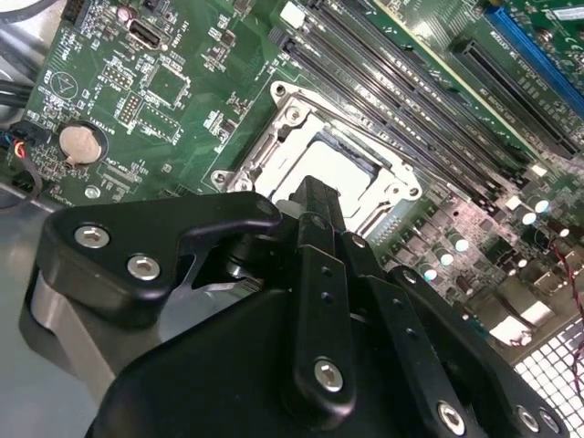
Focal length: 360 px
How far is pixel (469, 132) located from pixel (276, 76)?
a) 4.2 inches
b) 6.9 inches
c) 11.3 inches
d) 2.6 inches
a

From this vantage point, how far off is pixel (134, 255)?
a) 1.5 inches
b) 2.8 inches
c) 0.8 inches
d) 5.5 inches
b

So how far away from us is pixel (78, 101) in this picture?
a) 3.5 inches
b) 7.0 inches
b

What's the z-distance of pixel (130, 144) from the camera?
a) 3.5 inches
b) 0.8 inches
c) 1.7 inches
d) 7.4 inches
d

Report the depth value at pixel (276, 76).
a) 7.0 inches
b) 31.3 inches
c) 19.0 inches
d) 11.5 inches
a

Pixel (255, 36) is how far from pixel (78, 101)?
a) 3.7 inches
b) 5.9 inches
a

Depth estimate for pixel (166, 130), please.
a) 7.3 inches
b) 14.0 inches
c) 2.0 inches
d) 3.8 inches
a

